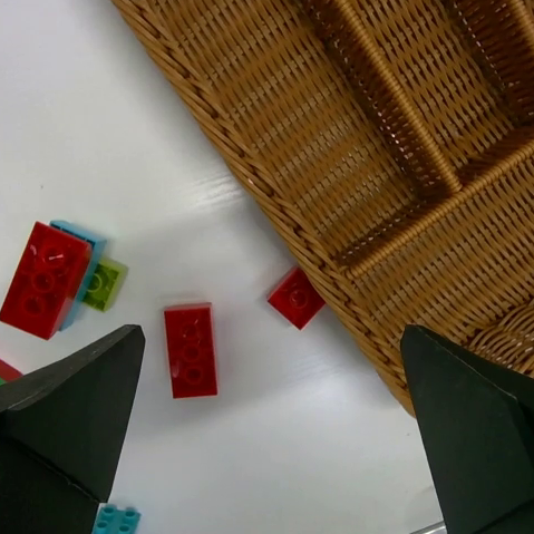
### The red lego near column 187, row 322 on the left side of the tool?
a) Yes b) No
a

### the depth at the green brick near column 110, row 272?
a) 182 millimetres b) 492 millimetres c) 299 millimetres d) 809 millimetres
c

### Determine if the green brick near column 110, row 272 is positioned left of the end effector.
a) Yes b) No
a

### The red lego near column 187, row 322: still ahead of the fingertips after they advance 43 millimetres in the direction they face?
a) Yes b) No
a

